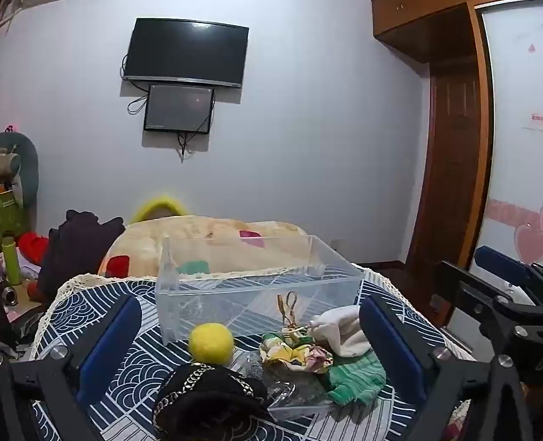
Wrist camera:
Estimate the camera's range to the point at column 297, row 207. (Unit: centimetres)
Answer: Somewhere near 183.7 cm.
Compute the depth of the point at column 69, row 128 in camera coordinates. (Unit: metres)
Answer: The point at column 69, row 128 sits about 1.187 m away.
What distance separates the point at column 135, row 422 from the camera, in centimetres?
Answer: Somewhere near 15.7 cm.
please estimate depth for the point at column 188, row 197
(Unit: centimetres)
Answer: 157.2 cm, roughly.
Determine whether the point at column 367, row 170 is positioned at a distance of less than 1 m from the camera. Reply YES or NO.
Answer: NO
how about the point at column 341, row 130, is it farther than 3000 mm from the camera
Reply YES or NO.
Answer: NO
